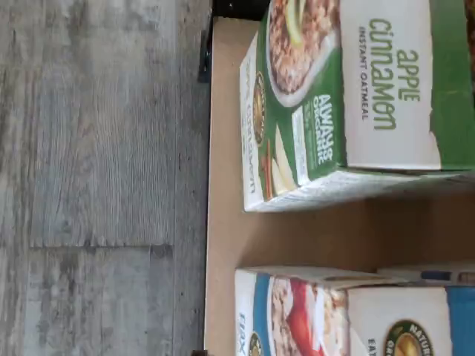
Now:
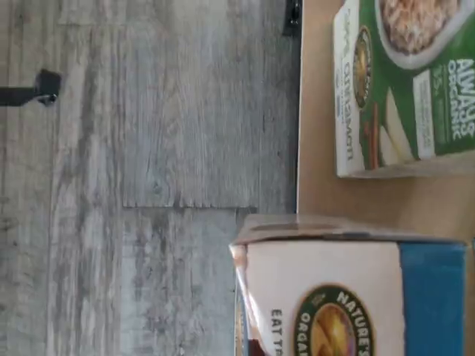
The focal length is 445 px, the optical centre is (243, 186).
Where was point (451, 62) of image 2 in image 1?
[315, 98]
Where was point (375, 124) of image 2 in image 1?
[269, 157]
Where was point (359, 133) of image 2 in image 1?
[258, 167]
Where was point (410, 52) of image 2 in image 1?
[289, 92]
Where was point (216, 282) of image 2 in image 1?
[128, 324]
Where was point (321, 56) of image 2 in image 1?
[229, 100]
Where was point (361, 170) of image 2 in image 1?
[261, 202]
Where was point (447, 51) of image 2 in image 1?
[312, 89]
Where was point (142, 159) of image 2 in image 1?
[53, 197]
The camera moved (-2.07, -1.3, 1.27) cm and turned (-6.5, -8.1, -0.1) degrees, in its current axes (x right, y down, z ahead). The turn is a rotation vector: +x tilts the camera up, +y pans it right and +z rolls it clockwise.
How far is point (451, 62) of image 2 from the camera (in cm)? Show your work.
In image 1: (315, 98)
Lens distortion: small
Corrected for the turn = (315, 98) rotated by (6.5, 8.1, 0.1) degrees = (385, 40)
Shift in x = 385 - 451 = -66 px
Pixels from centre = 385 - 243 = 142 px
Depth = (focal length * move right - pixels from centre * move ahead) / shift = (445 * (-2.07) - 142 * 1.27) / (-66) = (-921.15 - 180.34) / (-66) = -1101.49 / (-66) = 16.7 cm
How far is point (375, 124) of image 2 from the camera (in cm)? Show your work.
In image 1: (269, 157)
Lens distortion: small
Corrected for the turn = (269, 157) rotated by (6.5, 8.1, 0.1) degrees = (334, 105)
Shift in x = 334 - 375 = -41 px
Pixels from centre = 334 - 243 = 91 px
Depth = (focal length * move right - pixels from centre * move ahead) / shift = (445 * (-2.07) - 91 * 1.27) / (-41) = (-921.15 - 115.57) / (-41) = -1036.72 / (-41) = 25.3 cm
